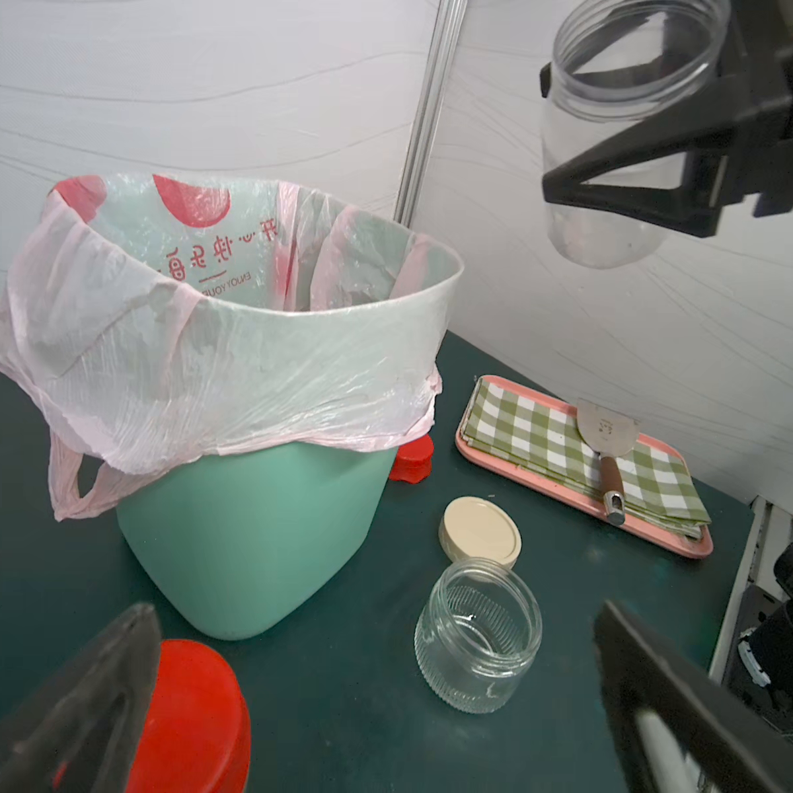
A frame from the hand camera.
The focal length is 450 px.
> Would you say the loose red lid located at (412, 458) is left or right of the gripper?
right
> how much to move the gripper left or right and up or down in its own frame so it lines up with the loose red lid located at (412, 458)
right by 40 mm / down by 196 mm
